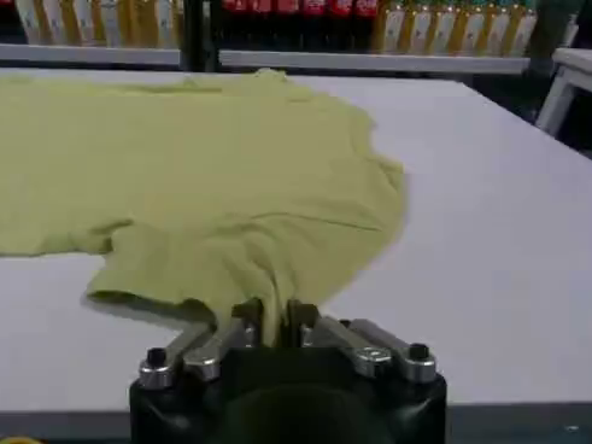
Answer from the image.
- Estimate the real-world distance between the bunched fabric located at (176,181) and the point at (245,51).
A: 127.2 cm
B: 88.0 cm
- B
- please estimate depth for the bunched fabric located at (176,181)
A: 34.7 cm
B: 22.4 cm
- A
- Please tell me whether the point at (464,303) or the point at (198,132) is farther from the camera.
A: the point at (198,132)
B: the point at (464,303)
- A
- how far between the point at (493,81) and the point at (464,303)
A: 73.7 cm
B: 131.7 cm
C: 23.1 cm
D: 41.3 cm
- B
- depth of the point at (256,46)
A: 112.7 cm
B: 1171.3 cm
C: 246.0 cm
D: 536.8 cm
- A
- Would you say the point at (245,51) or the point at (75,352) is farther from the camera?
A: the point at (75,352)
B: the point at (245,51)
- B
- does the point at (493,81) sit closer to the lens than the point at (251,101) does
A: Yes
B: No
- B
